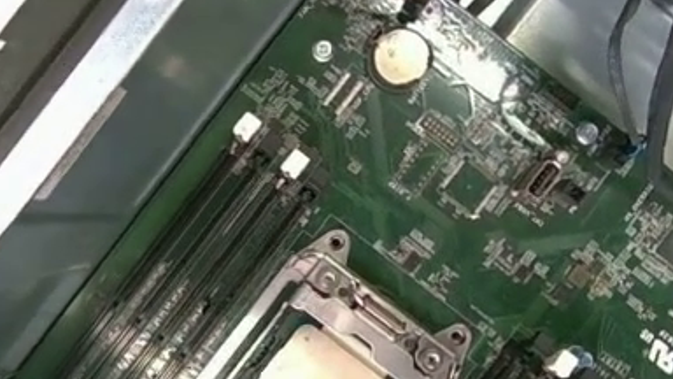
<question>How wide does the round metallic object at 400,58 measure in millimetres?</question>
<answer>22 millimetres</answer>
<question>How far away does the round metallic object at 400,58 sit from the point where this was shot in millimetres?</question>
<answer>247 millimetres</answer>
